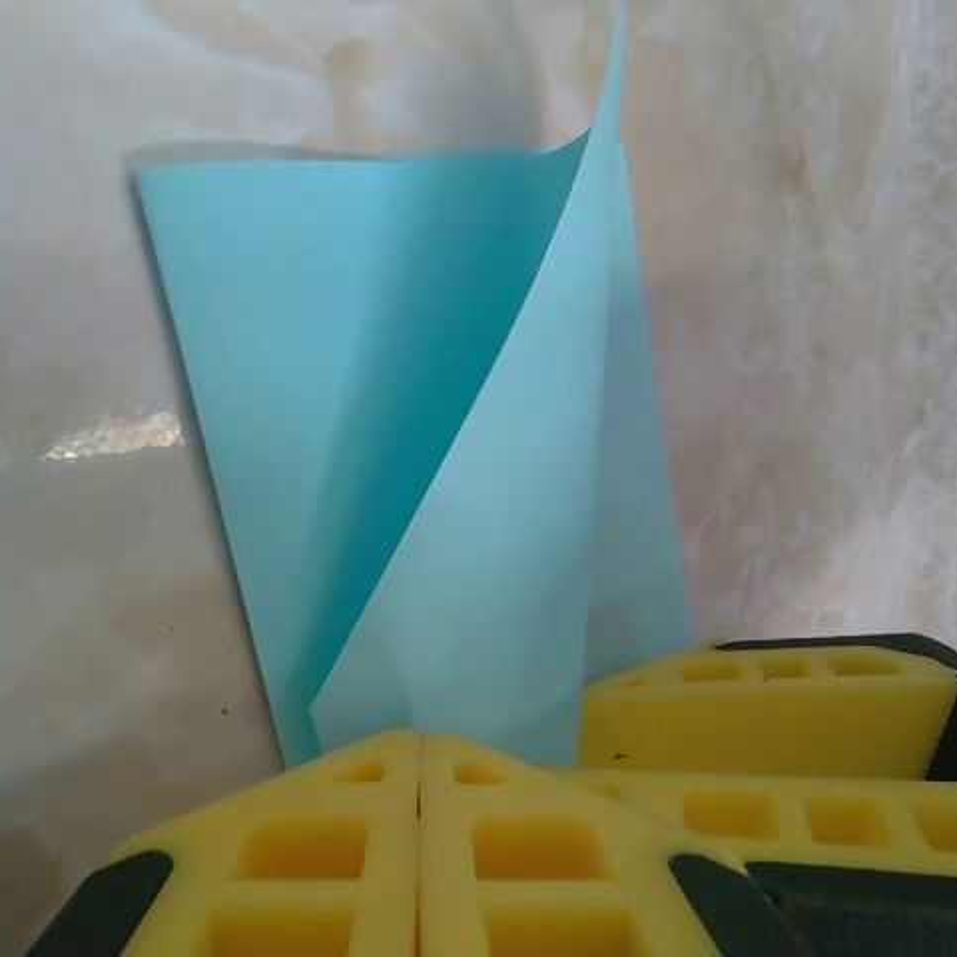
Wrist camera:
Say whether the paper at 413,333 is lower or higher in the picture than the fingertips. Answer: higher
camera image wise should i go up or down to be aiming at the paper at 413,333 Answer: up
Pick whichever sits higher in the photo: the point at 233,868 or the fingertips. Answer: the fingertips
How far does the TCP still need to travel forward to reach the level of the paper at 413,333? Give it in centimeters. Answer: 3
